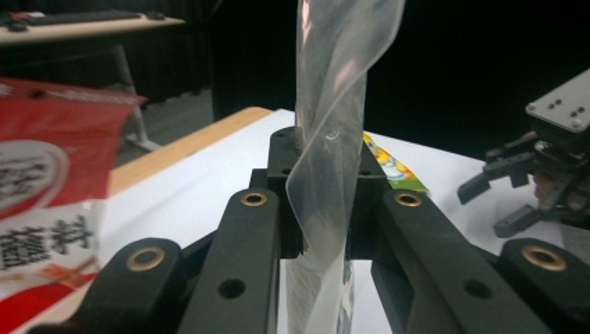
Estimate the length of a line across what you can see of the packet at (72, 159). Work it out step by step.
Physical size ≈ 15.2 cm
Opposite edges: (72, 88), (72, 291)
Size in the image = 291 - 88 = 203 px
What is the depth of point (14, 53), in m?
0.88
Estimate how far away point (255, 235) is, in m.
0.07
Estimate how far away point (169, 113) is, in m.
2.36
